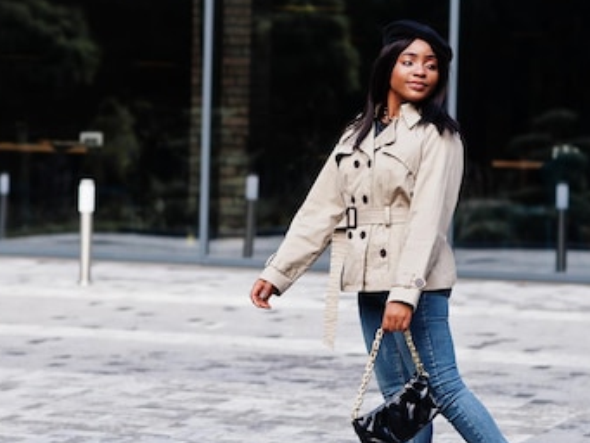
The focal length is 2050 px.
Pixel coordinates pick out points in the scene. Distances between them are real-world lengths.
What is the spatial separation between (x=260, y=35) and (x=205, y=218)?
1851mm

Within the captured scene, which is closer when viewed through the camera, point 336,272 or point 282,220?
point 336,272

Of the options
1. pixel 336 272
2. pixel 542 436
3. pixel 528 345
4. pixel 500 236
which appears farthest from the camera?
pixel 500 236

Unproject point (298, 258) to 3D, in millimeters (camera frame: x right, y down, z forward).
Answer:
(12, 130, 7174)

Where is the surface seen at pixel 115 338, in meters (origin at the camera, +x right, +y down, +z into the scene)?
(-1.20, 0.78, 13.66)

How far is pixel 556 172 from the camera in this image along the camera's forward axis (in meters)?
18.7

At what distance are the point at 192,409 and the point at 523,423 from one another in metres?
1.69

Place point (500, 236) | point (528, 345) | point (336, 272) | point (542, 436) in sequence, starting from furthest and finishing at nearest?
point (500, 236) → point (528, 345) → point (542, 436) → point (336, 272)

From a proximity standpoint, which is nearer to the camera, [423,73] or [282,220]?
[423,73]

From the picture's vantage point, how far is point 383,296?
711cm

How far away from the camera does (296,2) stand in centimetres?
1933

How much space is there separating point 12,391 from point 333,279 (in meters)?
4.36

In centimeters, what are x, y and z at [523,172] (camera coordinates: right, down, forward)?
(207, -45, 1874)

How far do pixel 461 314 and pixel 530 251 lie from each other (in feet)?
10.8

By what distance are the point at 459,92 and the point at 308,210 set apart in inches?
469

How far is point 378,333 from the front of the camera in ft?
23.2

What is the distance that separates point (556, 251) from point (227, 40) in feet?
12.3

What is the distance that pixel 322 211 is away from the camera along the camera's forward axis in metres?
7.20

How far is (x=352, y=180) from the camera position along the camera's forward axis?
281 inches

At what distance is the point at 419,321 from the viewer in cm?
705

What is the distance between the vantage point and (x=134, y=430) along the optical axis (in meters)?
9.85

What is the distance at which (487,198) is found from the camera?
18.9 m

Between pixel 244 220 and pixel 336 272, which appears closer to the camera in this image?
pixel 336 272
